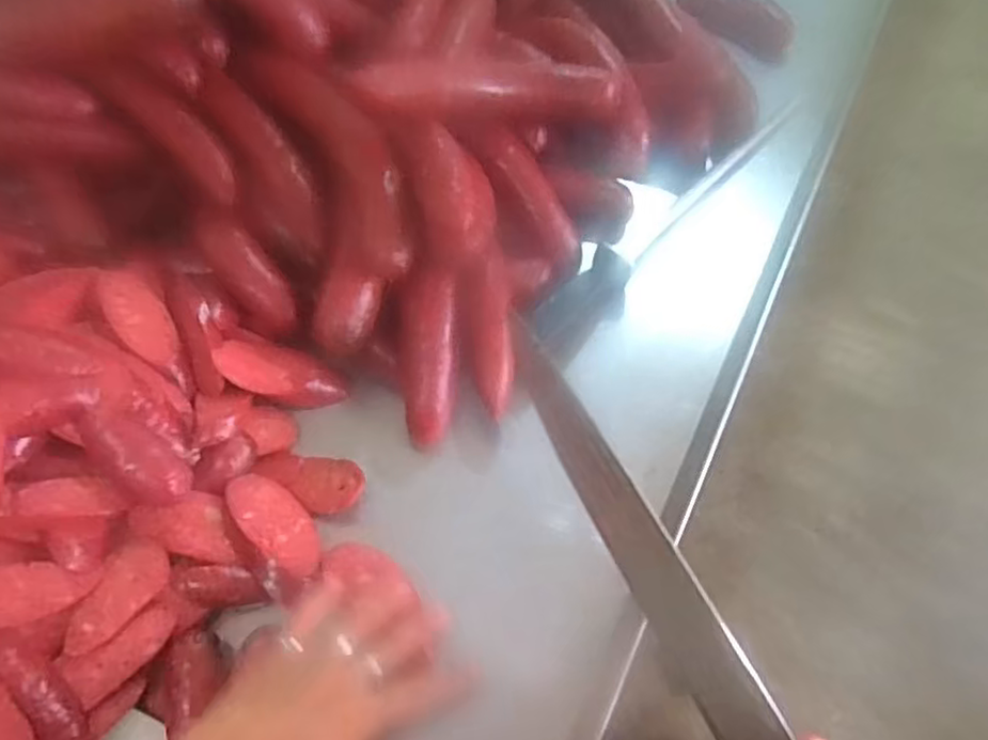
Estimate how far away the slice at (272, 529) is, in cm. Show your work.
Edge pixels: (234, 478), (314, 577)
Real span: about 8.3 cm
Apparent span = sqrt((314 - 234)^2 + (577 - 478)^2) = 127 px
Focal length: about 740 px
Distance from the camera = focal length * real span / apparent span = 740 * 8.3 / 127 = 48.4 cm
